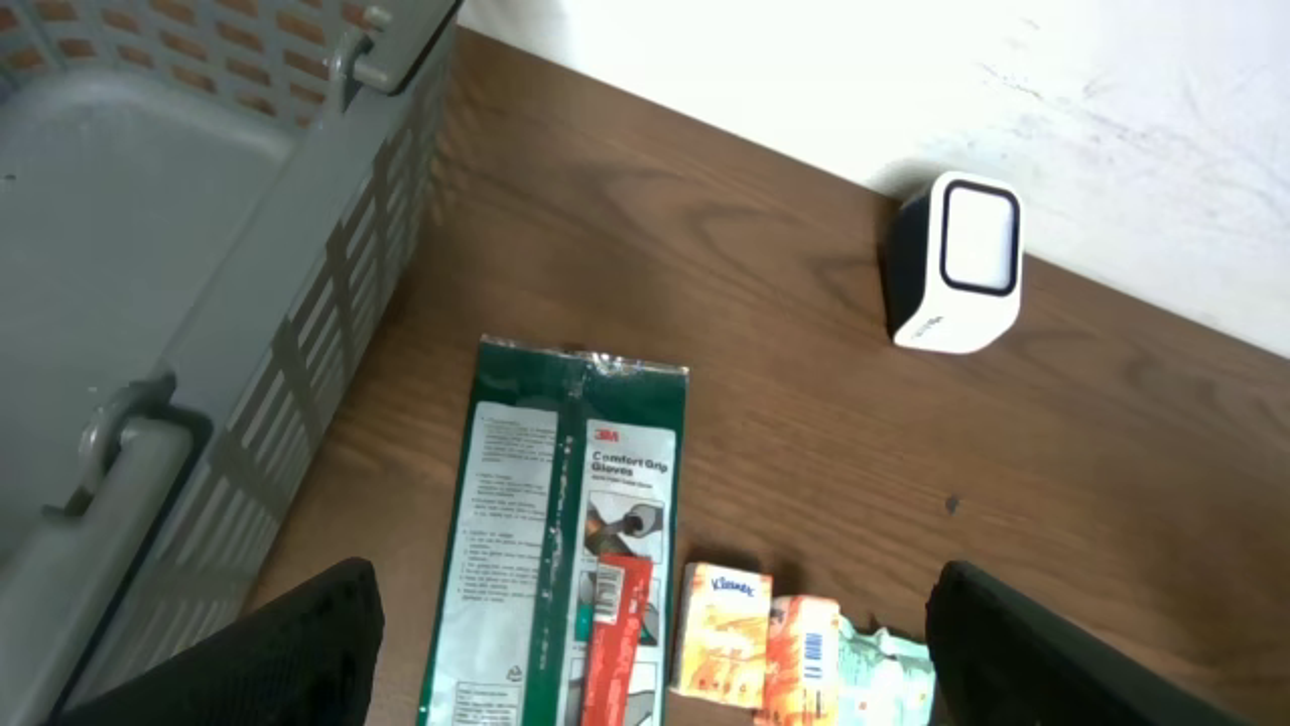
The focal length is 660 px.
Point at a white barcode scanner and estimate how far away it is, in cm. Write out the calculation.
Position in the image: (952, 255)
Endpoints: (951, 172), (951, 351)
Apparent span = 351 − 172 = 179 px
Real span ≈ 14.1 cm
Depth = focal length × real span / apparent span = 660 × 14.1 / 179 = 52.0 cm
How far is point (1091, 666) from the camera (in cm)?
6.4
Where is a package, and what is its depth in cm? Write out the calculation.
Position in the image: (575, 416)
Endpoints: (450, 531), (670, 561)
Apparent span = √((670 − 450)² + (561 − 531)²) = 222 px
Real span ≈ 13.3 cm
Depth = focal length × real span / apparent span = 660 × 13.3 / 222 = 39.5 cm
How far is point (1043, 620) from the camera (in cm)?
7.4
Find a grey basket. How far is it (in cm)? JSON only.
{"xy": [222, 124], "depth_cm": 41.1}
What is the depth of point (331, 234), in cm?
20.1
